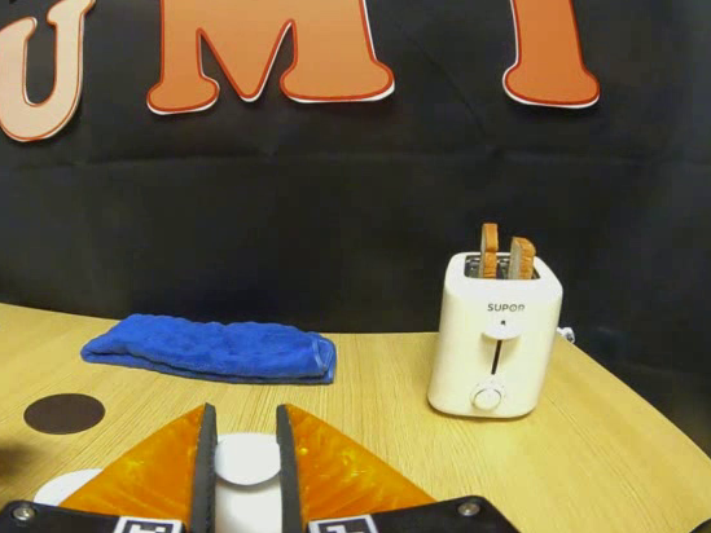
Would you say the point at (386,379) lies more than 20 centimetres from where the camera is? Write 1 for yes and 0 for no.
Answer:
1
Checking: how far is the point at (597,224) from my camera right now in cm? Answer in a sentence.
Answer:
The photo places the point at (597,224) at a depth of 54.1 centimetres.
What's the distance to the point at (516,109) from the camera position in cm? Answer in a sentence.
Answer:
From where the picture was taken, the point at (516,109) is about 49.8 centimetres away.
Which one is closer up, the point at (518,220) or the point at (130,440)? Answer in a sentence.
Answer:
Of the point at (518,220) and the point at (130,440), nearest the camera position is the point at (130,440).
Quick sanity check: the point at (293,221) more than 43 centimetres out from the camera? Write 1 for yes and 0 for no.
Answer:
1
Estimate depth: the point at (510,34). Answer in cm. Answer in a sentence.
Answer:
The point at (510,34) appears at a camera distance of 45.7 centimetres.
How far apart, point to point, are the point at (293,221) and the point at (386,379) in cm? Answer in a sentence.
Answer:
The straight-line distance between the point at (293,221) and the point at (386,379) is 28.6 centimetres.
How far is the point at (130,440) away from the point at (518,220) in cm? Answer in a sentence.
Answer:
Going straight from the point at (130,440) to the point at (518,220) covers 57.1 centimetres.
